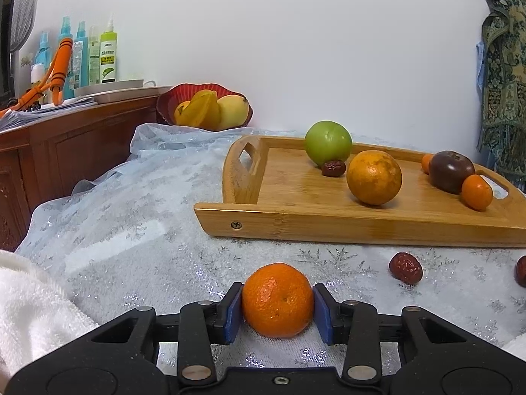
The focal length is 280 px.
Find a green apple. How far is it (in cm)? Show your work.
Position in the image: (327, 142)
Edges: (304, 147), (351, 137)
Span in pixels = sqrt((351 - 304)^2 + (147 - 137)^2) = 48 px
Physical span: about 6.0 cm
Distance = focal length * physical span / span in pixels = 280 * 6.0 / 48 = 35.0 cm
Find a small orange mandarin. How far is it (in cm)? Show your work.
Position in the image: (276, 300)
Edges: (277, 263), (277, 338)
Span in pixels = 338 - 263 = 75 px
Physical span: about 4.0 cm
Distance = focal length * physical span / span in pixels = 280 * 4.0 / 75 = 14.9 cm
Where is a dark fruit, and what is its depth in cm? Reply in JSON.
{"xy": [450, 172], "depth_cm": 30.4}
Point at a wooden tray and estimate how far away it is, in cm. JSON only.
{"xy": [373, 226], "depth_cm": 21.0}
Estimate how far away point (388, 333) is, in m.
0.094
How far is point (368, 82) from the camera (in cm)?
68.6
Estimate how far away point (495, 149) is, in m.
0.595
